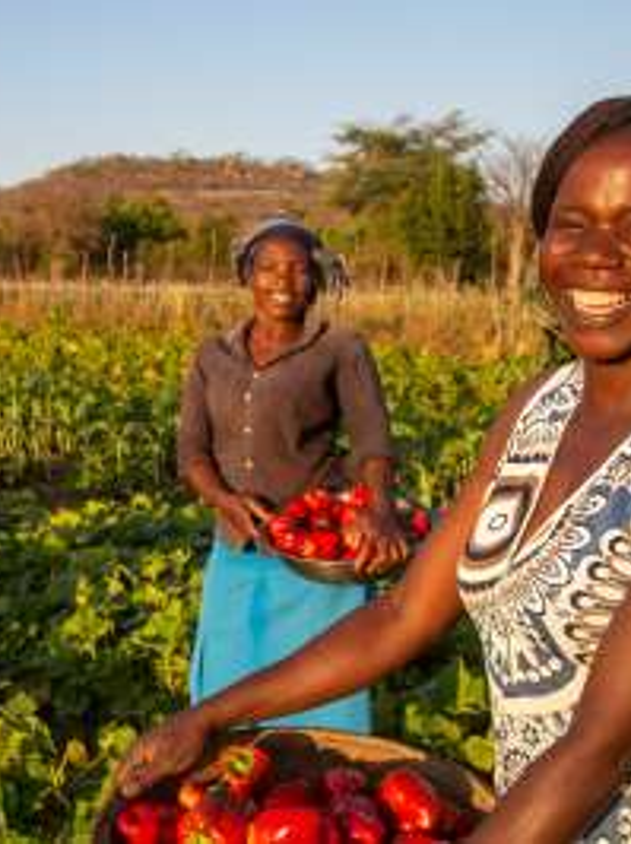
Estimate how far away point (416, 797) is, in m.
1.689
